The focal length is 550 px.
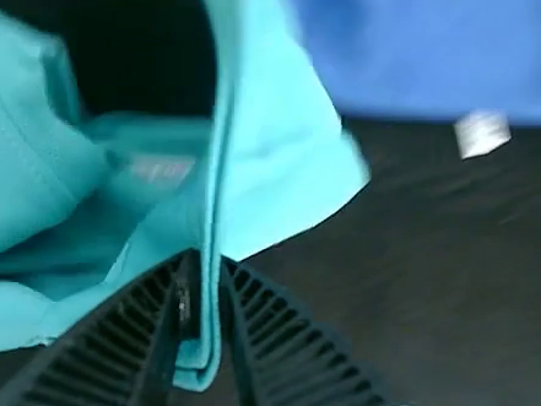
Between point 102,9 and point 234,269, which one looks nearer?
point 234,269

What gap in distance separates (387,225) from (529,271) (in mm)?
71

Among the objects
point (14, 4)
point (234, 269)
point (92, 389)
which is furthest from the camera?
point (14, 4)

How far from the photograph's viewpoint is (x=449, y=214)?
0.827 ft

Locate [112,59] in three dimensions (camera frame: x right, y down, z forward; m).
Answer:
(-0.066, -0.060, 0.227)

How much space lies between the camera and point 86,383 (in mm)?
91

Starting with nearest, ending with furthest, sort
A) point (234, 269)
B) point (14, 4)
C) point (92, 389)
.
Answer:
1. point (92, 389)
2. point (234, 269)
3. point (14, 4)

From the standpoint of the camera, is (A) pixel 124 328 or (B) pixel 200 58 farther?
(B) pixel 200 58

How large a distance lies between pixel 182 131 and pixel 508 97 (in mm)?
143

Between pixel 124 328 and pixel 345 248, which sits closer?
pixel 124 328

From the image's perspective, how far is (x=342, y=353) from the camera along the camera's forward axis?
3.85 inches

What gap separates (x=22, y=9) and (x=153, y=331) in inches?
6.83

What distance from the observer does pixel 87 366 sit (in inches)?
3.68

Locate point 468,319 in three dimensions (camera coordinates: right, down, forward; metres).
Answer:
(0.088, 0.052, 0.254)

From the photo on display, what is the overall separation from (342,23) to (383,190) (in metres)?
0.074

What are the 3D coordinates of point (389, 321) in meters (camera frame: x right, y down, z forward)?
(0.052, 0.052, 0.246)

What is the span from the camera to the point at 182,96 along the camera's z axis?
0.758 ft

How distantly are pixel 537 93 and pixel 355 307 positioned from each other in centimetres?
12.5

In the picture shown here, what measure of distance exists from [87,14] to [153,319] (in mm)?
163

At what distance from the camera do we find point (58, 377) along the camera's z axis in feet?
0.293

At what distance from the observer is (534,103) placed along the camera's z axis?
0.823 feet

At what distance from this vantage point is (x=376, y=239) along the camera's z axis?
9.66 inches

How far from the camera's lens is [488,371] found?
256mm
